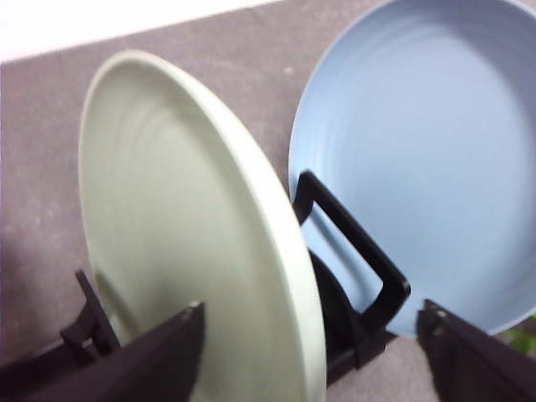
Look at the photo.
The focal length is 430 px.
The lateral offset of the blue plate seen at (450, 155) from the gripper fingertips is 8 cm right.
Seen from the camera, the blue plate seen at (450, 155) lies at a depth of 27 cm.
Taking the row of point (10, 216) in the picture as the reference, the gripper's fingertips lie below it.
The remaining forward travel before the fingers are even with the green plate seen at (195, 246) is 9 cm.
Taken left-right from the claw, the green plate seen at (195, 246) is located 6 cm left.
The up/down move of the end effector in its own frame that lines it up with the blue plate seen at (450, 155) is 2 cm up.
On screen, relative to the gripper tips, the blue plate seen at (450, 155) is higher.
